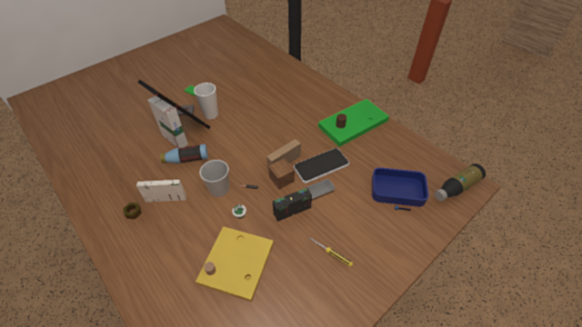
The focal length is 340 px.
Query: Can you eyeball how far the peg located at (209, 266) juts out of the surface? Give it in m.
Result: 0.02
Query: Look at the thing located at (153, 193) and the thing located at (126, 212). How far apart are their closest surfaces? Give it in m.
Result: 0.02
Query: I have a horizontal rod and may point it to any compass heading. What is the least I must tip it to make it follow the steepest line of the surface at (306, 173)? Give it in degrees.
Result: 0
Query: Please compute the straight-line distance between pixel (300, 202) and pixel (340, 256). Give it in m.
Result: 0.16
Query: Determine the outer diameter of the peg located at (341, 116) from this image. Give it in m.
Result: 0.03
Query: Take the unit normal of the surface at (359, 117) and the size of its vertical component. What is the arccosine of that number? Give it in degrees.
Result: 0
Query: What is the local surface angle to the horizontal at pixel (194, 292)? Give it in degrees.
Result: 0
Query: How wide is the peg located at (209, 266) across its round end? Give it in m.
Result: 0.02
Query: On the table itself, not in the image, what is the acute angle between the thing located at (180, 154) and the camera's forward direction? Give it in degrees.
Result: 79
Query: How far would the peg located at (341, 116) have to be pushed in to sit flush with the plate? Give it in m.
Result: 0.04
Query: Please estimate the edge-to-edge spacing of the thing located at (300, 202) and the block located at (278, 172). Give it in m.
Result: 0.07
